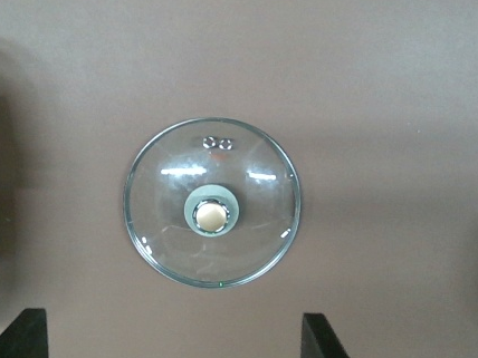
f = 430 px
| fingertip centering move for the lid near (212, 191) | 23 mm to the right, then 4 mm up |
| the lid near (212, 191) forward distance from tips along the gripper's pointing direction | 396 mm |
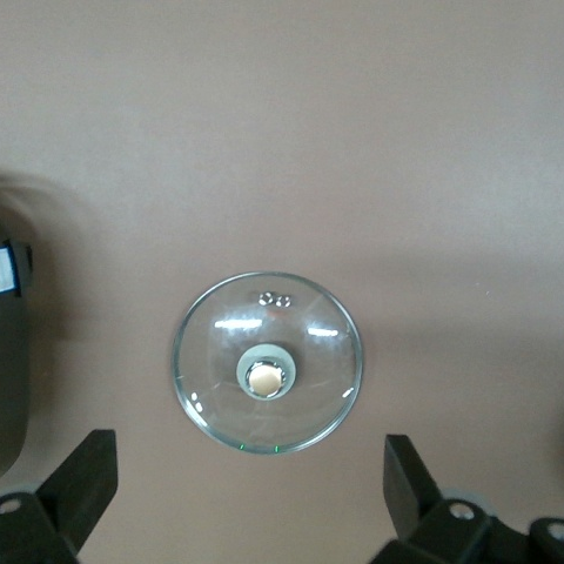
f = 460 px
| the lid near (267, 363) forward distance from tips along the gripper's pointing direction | 362 mm |
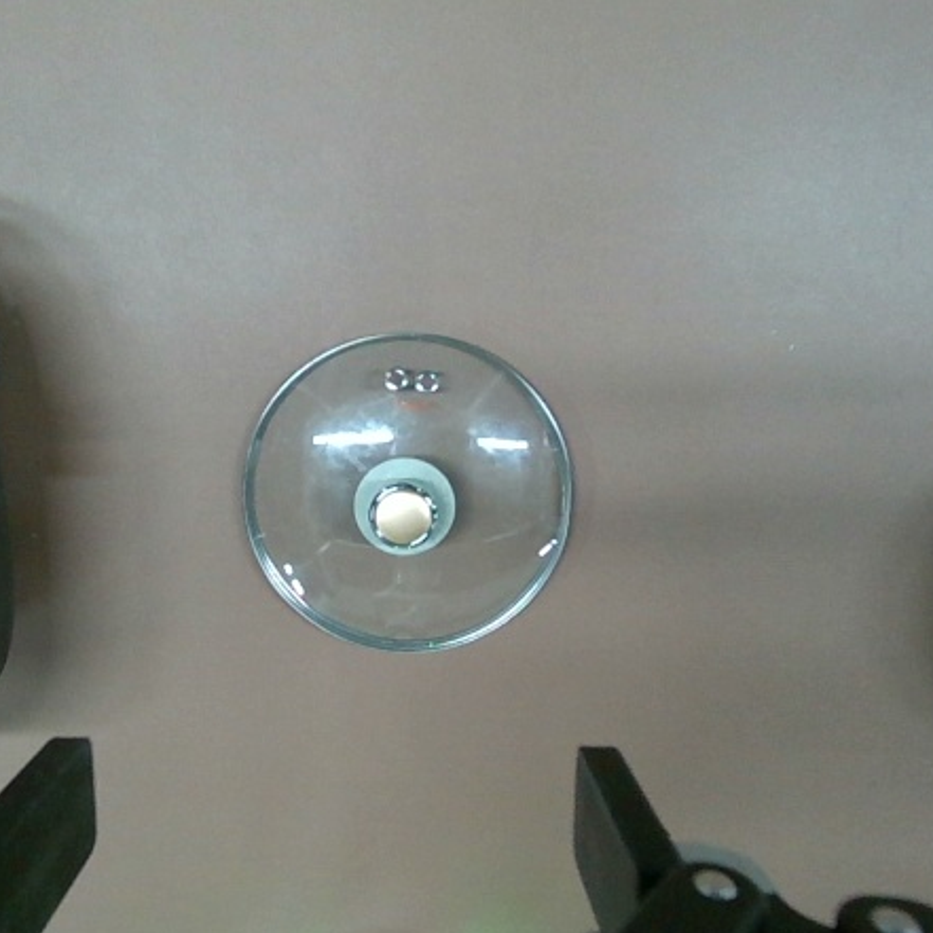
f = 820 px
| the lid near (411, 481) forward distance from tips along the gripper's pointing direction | 402 mm |
